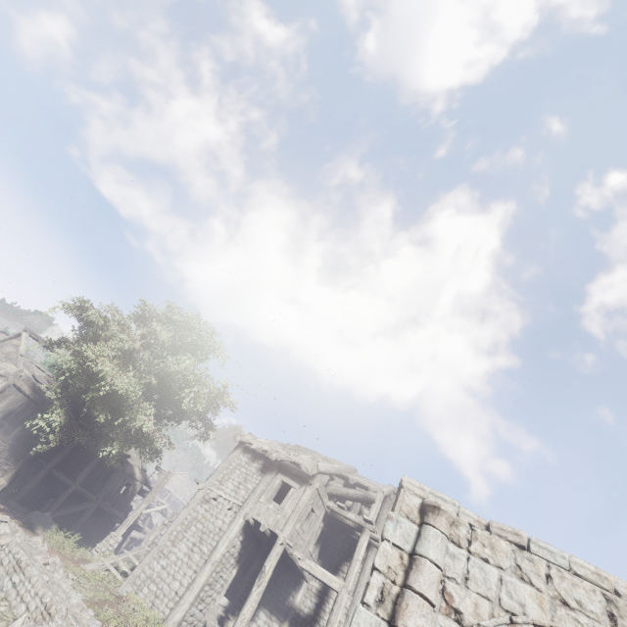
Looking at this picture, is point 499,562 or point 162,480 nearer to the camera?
point 499,562

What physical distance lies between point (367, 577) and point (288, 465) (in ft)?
21.7

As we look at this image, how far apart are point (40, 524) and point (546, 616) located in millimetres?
20606

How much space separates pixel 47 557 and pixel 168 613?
503 cm

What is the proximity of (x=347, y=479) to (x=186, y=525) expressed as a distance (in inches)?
370

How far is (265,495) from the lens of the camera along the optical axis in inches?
598

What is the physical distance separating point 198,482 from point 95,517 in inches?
622

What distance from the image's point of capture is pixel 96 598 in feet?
36.0

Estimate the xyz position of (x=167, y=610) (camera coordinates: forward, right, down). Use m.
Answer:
(11.99, -5.60, 11.37)

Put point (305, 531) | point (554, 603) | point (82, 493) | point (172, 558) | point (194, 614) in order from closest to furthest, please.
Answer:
point (554, 603) < point (194, 614) < point (172, 558) < point (305, 531) < point (82, 493)

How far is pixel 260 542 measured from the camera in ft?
52.4

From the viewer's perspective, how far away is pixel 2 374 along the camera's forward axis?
64.3 ft

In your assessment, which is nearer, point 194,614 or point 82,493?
point 194,614

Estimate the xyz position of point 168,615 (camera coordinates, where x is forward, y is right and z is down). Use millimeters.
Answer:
(11750, -5416, 11328)

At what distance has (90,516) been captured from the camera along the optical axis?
24.2 meters

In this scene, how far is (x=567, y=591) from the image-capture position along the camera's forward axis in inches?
242

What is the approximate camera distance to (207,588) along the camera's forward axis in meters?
12.8

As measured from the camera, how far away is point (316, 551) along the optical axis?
16312mm

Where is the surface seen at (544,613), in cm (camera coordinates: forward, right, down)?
(594, 437, 569)

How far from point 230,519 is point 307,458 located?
5.25 metres

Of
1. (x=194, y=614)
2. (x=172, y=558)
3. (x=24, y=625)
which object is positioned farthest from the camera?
(x=172, y=558)

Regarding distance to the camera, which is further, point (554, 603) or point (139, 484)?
point (139, 484)

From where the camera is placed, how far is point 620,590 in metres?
6.06
